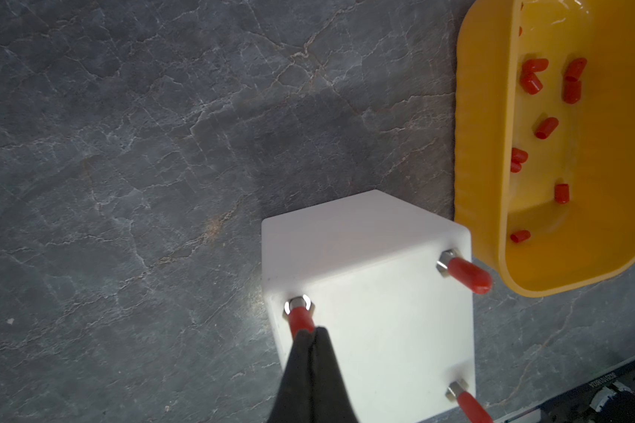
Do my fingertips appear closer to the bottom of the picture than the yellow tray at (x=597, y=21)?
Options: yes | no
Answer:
yes
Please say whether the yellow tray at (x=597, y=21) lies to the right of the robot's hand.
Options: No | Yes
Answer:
Yes
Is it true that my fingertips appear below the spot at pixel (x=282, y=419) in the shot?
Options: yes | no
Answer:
no
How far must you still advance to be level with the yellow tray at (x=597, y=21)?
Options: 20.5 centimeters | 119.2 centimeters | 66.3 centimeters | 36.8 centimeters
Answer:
20.5 centimeters
